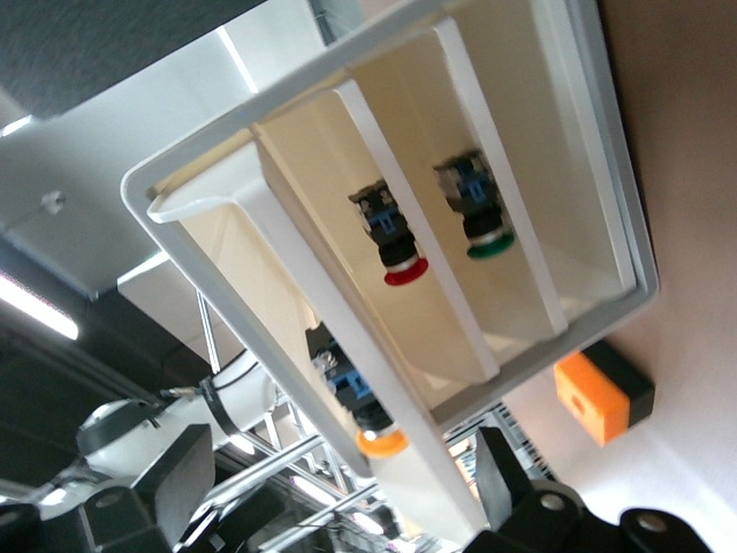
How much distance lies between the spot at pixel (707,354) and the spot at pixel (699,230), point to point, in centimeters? Straight line: 11.7 centimeters.
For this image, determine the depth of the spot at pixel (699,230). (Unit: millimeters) Depth: 291 millimeters.
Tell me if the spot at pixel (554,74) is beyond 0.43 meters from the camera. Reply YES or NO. NO
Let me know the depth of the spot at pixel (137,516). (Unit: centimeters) Roughly 9.7 centimeters from the viewpoint.
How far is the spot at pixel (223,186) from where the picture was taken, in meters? I'd estimate 0.192 meters.
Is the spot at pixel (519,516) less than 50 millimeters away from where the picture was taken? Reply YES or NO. NO
